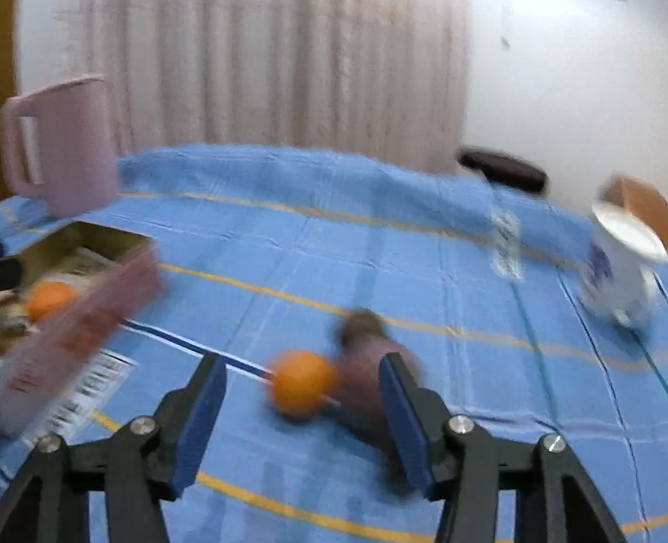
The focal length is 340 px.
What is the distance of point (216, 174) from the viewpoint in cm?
44.9

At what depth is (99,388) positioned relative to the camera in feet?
0.555

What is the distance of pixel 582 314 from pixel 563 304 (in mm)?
26

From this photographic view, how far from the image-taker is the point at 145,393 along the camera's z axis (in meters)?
0.174

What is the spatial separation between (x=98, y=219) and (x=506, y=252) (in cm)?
53.5

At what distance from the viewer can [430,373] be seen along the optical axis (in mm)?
210

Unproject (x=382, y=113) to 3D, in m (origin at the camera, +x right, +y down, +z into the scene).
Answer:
(0.287, -0.878, 1.711)

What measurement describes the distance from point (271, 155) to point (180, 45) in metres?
0.847

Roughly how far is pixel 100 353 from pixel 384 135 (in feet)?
6.112

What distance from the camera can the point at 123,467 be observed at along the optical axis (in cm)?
5.3

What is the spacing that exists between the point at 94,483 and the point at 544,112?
2.665 m

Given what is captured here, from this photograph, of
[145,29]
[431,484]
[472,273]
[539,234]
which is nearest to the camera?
[431,484]

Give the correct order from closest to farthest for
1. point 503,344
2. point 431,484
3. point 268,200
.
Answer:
point 431,484, point 503,344, point 268,200

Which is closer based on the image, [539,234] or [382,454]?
[382,454]

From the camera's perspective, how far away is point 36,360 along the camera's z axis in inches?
5.54

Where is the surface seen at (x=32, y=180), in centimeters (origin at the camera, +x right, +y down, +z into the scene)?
(-101.2, -31.9, 76.0)

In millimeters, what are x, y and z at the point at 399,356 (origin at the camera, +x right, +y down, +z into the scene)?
(22, 28, 109)

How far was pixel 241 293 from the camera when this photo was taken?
0.269 m

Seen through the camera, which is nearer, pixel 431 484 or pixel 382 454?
pixel 431 484

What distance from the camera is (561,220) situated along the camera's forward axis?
356mm

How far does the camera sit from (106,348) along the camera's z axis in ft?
0.653

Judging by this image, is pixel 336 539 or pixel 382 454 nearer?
pixel 336 539

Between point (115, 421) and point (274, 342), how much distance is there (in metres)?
0.120
